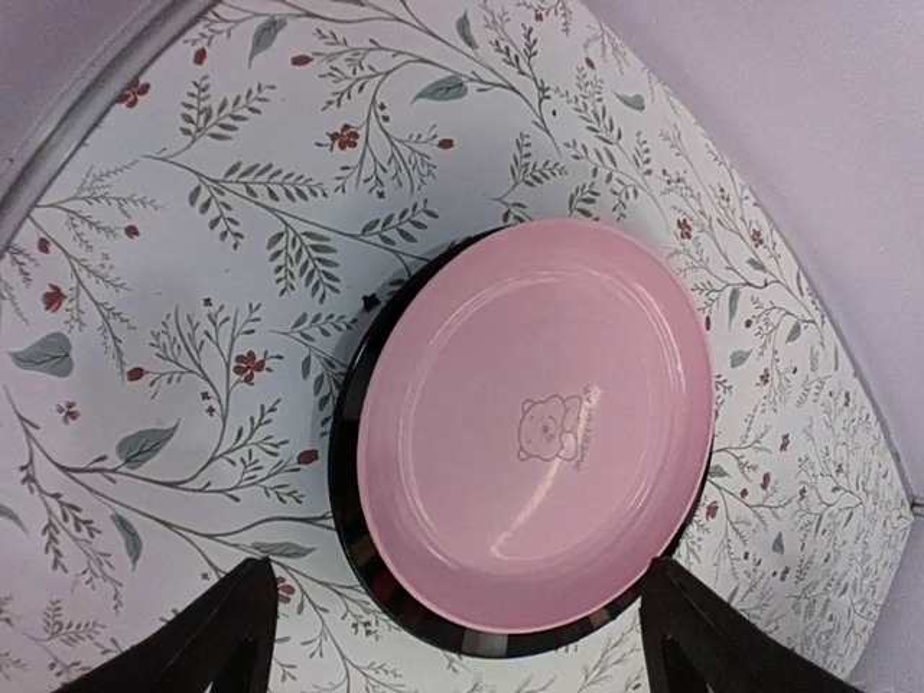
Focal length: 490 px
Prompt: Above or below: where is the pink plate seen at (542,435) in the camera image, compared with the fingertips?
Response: Above

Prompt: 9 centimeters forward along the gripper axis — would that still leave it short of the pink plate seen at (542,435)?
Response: Yes

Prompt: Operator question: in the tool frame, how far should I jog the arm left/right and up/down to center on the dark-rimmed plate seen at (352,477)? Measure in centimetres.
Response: 4.2 centimeters left, then 4.3 centimeters down

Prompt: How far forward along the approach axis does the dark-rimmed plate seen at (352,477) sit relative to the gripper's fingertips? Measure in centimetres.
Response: 8.3 centimeters

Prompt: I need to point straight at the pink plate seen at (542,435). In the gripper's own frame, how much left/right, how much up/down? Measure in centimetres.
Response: 4.2 centimeters right, then 6.0 centimeters down

